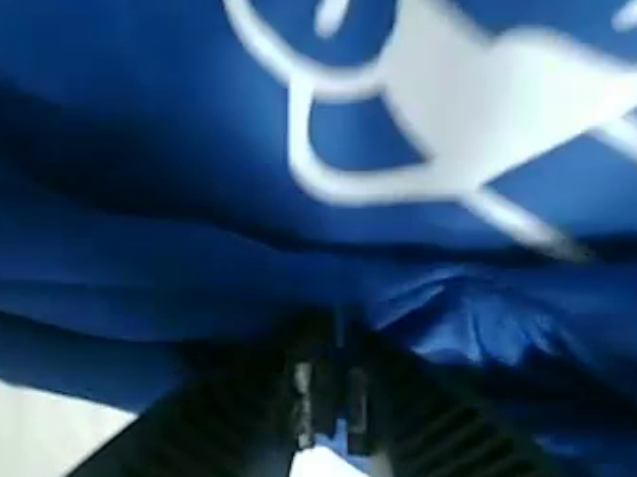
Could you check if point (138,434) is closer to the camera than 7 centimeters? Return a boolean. false
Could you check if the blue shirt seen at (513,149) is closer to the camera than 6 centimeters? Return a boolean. false
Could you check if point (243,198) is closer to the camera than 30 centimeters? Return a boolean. true
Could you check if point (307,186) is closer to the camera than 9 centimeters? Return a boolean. false
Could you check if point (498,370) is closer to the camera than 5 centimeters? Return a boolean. false
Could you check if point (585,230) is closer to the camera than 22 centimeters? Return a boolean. true
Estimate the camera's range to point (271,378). 11.6 centimeters
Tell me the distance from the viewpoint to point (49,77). 11.7 centimeters
